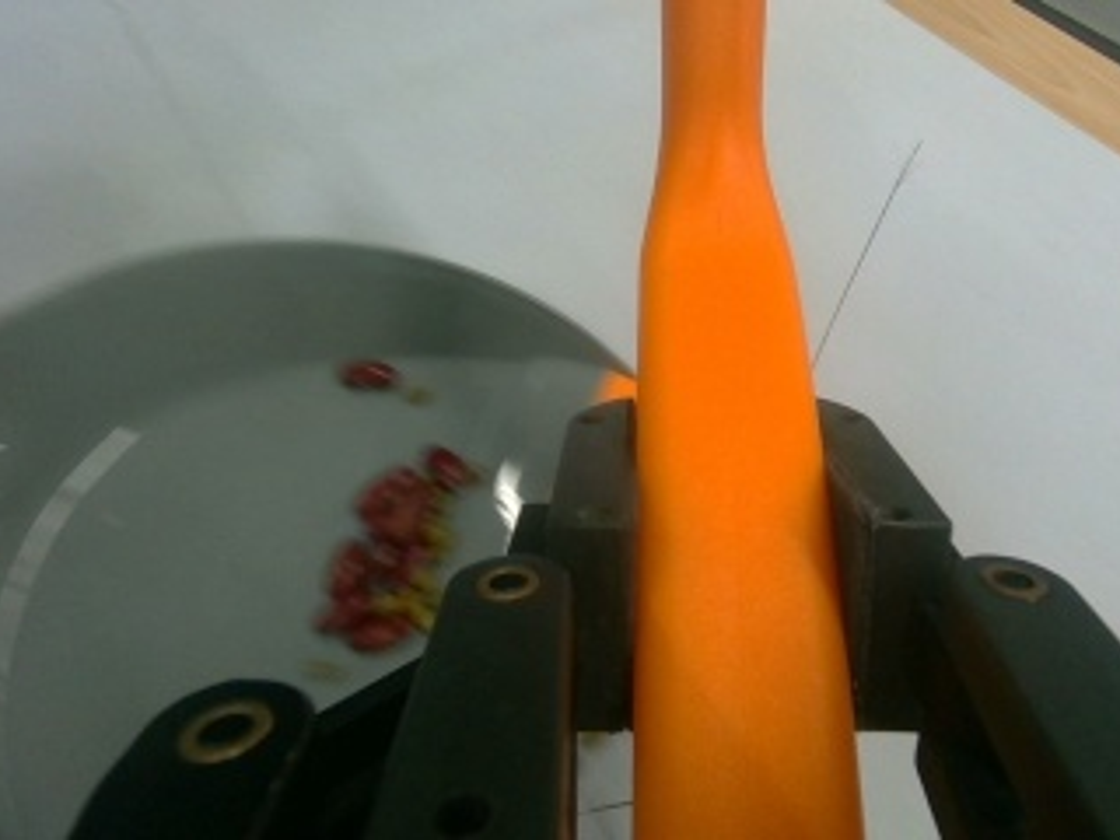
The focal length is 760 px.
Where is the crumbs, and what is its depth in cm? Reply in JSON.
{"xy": [386, 561], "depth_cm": 18.9}
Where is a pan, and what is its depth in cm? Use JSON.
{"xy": [117, 488], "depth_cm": 19.4}
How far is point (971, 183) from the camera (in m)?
0.283
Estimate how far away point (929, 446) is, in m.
0.218
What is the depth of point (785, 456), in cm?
9.0
